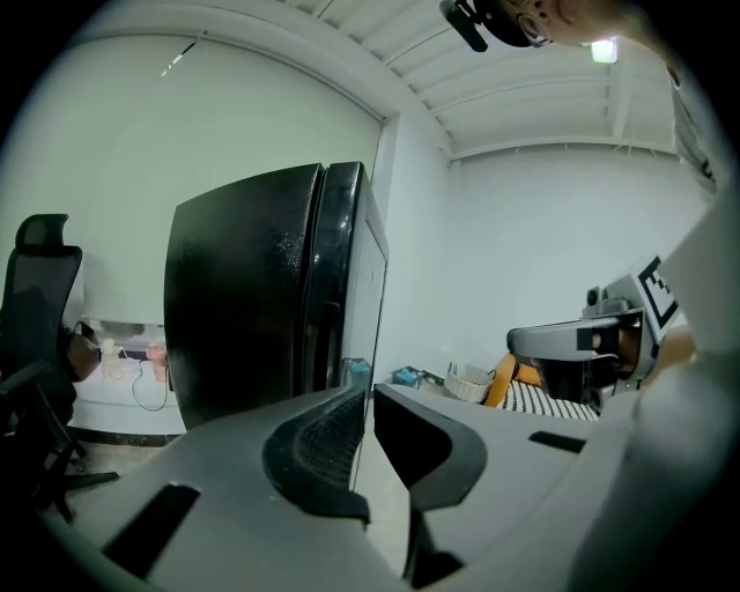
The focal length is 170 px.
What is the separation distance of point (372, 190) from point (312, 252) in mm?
1450

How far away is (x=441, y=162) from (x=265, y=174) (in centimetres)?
228.2

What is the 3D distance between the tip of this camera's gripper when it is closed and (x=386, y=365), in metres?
1.392

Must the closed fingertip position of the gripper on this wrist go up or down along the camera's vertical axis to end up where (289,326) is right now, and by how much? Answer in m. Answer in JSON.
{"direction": "up", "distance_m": 0.023}

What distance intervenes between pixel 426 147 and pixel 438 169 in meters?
0.298

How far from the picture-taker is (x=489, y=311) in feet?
5.085

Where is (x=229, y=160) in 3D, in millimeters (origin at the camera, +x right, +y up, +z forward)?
(-776, 756, 655)

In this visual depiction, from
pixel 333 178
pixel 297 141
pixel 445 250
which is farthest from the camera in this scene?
pixel 445 250

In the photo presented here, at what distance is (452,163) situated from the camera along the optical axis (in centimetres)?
178.9

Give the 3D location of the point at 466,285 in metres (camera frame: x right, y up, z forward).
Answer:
(1.035, 0.125, 1.731)

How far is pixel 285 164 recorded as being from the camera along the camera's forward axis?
874mm

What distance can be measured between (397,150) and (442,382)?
231.2 centimetres

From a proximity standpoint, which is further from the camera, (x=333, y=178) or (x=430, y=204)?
(x=430, y=204)

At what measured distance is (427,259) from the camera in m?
1.617

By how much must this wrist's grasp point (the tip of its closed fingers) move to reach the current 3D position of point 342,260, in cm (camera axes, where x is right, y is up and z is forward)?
(-3.3, 8.7, 4.9)

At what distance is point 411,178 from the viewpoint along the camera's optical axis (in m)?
1.343

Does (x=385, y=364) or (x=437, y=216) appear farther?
(x=437, y=216)

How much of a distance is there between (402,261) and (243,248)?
50.96 inches

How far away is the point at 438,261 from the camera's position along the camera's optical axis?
1.776 meters

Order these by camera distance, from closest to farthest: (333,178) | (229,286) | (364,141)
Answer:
1. (333,178)
2. (229,286)
3. (364,141)

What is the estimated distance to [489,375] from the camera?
1181mm

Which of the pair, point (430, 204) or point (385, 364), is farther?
point (430, 204)

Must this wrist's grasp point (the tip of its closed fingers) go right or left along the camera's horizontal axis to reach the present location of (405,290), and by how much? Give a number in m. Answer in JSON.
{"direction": "right", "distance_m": 0.287}

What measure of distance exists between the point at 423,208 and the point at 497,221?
835mm

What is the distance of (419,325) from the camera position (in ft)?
5.405

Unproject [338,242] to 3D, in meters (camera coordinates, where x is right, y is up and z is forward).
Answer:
(-0.030, 0.051, 0.159)

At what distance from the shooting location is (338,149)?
3.568 ft
